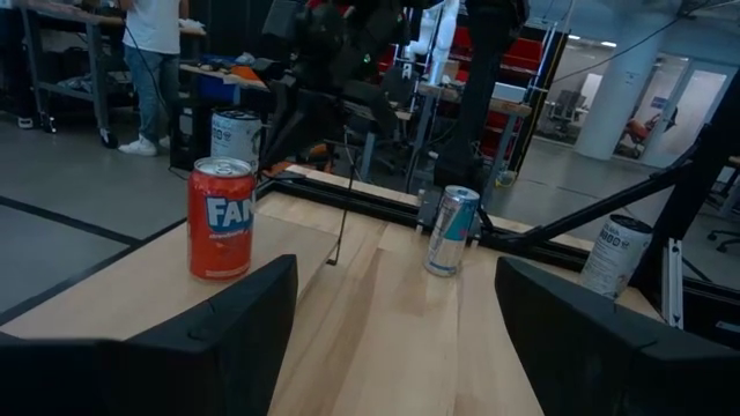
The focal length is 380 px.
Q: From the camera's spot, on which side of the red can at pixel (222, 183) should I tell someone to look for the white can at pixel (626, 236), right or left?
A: right
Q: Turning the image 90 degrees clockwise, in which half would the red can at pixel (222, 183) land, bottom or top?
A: top
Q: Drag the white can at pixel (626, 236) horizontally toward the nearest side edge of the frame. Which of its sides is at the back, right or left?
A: left
